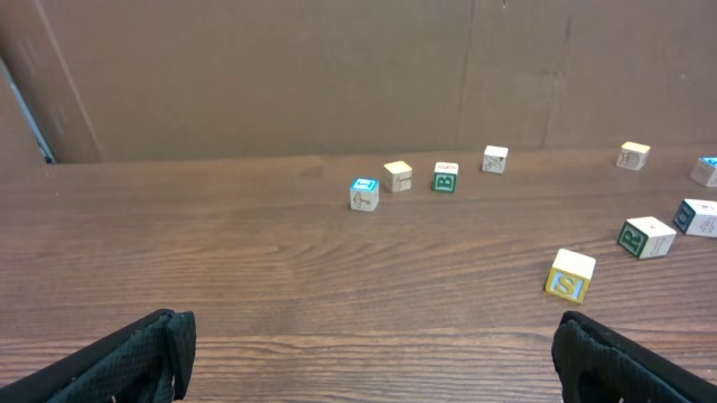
Along the approach direction, how far must the gripper still advance to reach the pale cube @ (364, 186) in centimetres? Answer in a sentence.
Answer:
Moving straight along its axis, the tool tip reaches the level of the pale cube @ (364, 186) after 34.5 cm.
Report fingertip-to-yellow cube @ (574, 264) range. In centimetres, please. Reply in plain English.
Answer:
Straight-line range from the fingertips to the yellow cube @ (574, 264): 29.1 cm.
How far to the left or right of where the gripper is pointing is the pale cube @ (364, 186) in centimetres? Answer in a sentence.
Answer:
Seen from the wrist camera, the pale cube @ (364, 186) is offset from the fingertips by 0.6 cm right.
